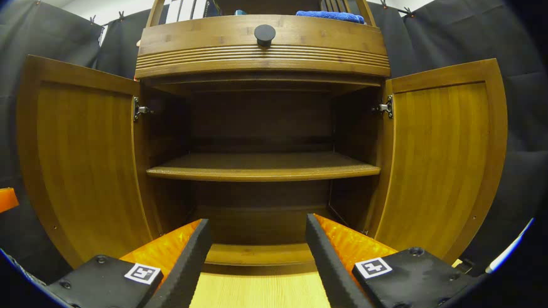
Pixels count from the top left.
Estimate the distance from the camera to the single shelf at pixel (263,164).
55 cm.
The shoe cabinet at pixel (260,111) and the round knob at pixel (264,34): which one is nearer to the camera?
The round knob.
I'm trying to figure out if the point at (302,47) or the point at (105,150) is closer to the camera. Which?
The point at (105,150).
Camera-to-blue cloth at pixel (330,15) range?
39 cm.
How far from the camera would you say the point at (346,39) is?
37 cm.
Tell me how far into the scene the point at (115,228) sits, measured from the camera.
30 cm.
